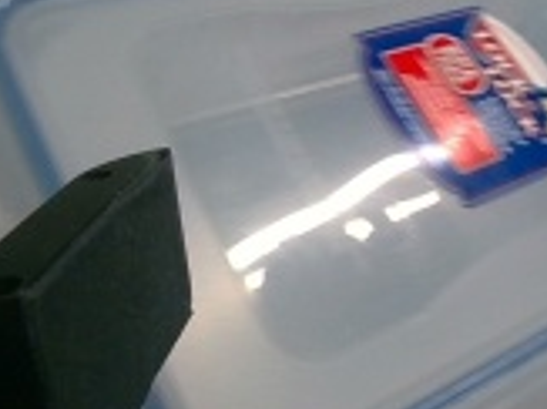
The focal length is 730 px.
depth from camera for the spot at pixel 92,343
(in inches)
3.1 inches
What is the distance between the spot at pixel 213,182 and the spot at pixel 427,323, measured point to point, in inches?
2.0 inches
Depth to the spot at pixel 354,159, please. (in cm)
15.6 centimetres
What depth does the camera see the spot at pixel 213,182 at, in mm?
147 millimetres
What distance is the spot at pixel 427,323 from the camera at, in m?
0.140 metres
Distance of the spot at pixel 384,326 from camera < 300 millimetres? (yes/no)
Yes
